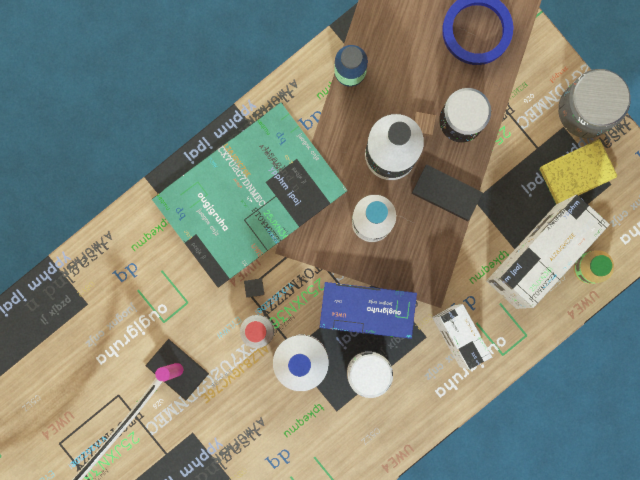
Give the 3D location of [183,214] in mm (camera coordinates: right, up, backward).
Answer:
(-200, 37, -2606)

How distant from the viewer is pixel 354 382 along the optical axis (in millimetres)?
2485

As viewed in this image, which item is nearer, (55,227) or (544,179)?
(544,179)

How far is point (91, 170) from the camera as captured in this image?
329.0 cm

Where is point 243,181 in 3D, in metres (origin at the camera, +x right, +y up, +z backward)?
(-0.112, 0.086, -2.608)

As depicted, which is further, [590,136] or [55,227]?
[55,227]

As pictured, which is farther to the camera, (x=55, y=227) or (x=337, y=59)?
(x=55, y=227)

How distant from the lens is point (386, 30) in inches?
103.77

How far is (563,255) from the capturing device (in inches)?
94.60

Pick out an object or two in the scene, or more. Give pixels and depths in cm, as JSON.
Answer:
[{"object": "cube", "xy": [425, 123], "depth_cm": 260.0}, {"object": "box", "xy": [368, 310], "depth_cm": 254.2}]

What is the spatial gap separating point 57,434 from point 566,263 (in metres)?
0.79

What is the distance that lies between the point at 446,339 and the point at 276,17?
3.152 ft

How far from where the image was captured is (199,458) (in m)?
2.61

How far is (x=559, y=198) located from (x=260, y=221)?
437 mm

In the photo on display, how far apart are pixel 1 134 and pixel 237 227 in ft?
2.79

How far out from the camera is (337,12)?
3.30 metres

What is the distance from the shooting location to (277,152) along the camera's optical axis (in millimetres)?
2610

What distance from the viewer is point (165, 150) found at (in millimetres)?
3291
